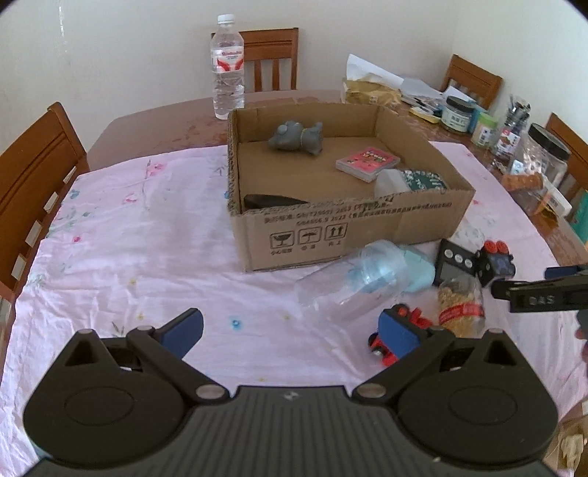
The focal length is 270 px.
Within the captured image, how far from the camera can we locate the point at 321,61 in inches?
43.69

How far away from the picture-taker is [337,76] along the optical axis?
46.63 inches

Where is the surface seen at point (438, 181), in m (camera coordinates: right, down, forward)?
(0.172, -0.075, 0.278)

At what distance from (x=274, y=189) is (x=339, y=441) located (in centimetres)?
29.4

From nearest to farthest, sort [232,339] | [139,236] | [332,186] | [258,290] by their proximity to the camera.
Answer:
[232,339] < [258,290] < [139,236] < [332,186]

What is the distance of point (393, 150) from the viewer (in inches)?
15.56

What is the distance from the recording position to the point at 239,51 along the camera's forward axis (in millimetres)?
401

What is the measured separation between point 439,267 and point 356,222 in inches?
4.46

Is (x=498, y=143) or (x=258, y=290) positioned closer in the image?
(x=258, y=290)

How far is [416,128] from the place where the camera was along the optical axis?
1.677 feet

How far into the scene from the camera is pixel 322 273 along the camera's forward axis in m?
0.254

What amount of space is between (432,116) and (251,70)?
34.40 inches

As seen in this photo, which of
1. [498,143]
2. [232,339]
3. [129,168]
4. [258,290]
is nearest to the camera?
[232,339]

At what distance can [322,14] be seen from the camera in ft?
3.002

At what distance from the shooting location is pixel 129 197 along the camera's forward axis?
33.2 centimetres

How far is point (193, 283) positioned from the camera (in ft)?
0.818

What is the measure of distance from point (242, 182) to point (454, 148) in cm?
43.3

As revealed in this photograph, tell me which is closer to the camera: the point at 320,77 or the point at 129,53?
the point at 129,53

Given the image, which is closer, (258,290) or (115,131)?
(258,290)

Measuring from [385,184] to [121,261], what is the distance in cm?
30.0

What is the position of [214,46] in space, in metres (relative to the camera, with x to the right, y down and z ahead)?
(-0.138, -0.364, 0.386)

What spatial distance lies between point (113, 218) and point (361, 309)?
318 millimetres

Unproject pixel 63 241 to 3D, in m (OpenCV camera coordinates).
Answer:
(-0.307, -0.007, 0.276)
